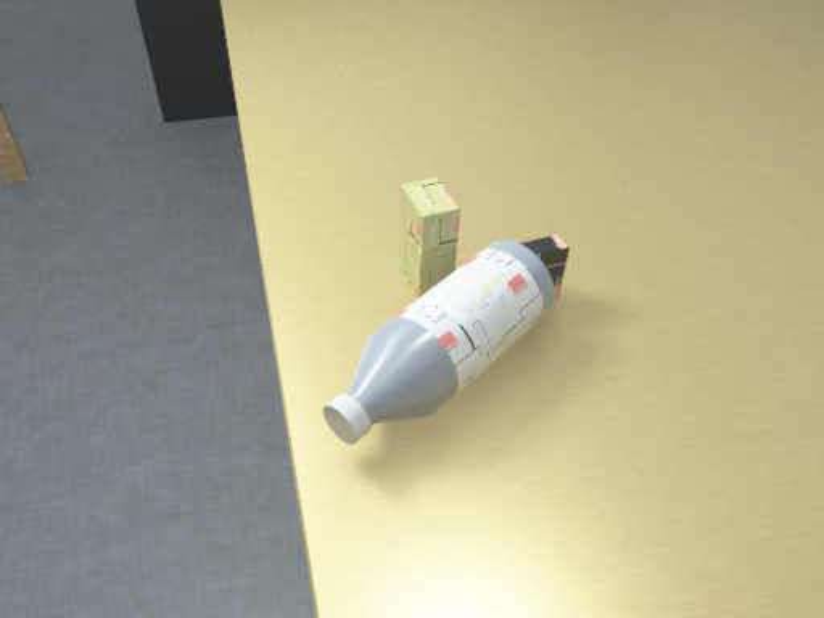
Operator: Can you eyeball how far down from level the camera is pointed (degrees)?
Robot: 45 degrees
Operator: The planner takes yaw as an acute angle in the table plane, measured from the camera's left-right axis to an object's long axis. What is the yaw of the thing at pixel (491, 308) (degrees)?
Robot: 48 degrees
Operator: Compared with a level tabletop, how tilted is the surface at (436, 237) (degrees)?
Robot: 90 degrees
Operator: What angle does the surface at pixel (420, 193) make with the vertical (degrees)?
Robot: 89 degrees
